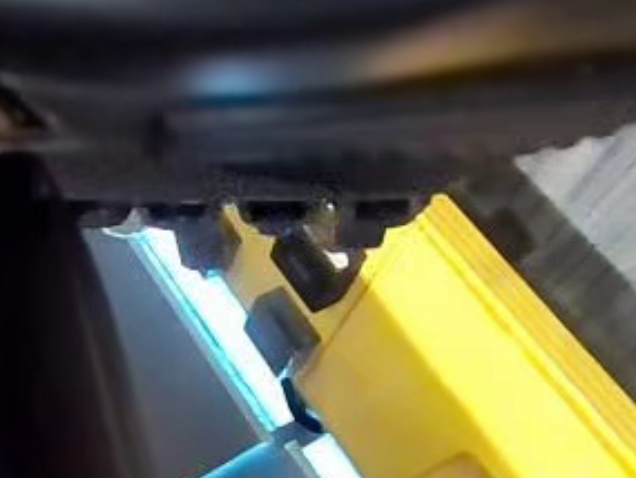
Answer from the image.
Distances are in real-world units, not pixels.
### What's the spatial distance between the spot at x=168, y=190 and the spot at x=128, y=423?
3 centimetres.

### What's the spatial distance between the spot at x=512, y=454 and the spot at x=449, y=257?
24 centimetres.

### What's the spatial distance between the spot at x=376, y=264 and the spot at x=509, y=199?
23 centimetres.

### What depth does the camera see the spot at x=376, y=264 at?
90 centimetres.

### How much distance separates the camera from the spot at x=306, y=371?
112 centimetres.

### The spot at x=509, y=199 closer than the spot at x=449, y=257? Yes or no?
No.

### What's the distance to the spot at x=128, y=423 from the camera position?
6 centimetres.

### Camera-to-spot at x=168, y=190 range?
8 centimetres.

